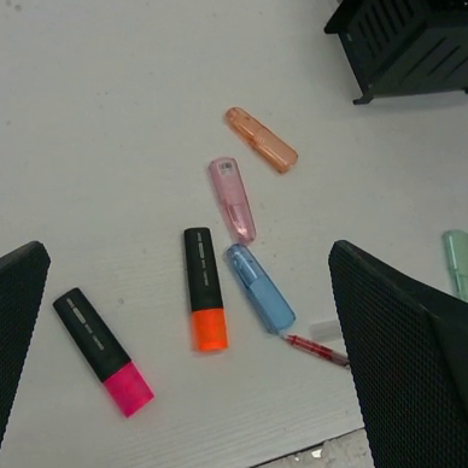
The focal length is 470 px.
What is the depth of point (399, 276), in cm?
11.2
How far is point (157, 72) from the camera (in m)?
0.482
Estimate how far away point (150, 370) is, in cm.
37.3
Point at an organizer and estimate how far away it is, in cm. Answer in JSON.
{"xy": [436, 17], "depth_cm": 42.1}
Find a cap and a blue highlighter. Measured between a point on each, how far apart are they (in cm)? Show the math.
Cap: at (210, 334), depth: about 38.1 cm
Blue highlighter: at (278, 316), depth: about 40.2 cm
Gap in the image plane: about 5.9 cm
Depth gap = 40.2 - 38.1 = 2.1 cm
Distance = sqrt(gap in the image plane^2 + depth gap^2) = sqrt(5.9^2 + 2.1^2) = 6.3 cm
